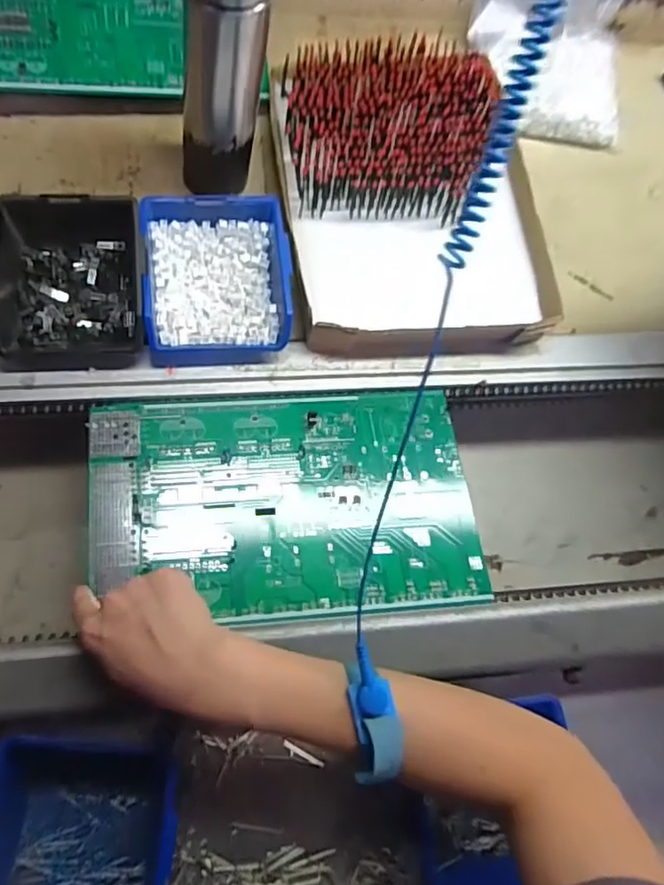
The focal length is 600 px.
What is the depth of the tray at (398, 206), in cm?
56.6
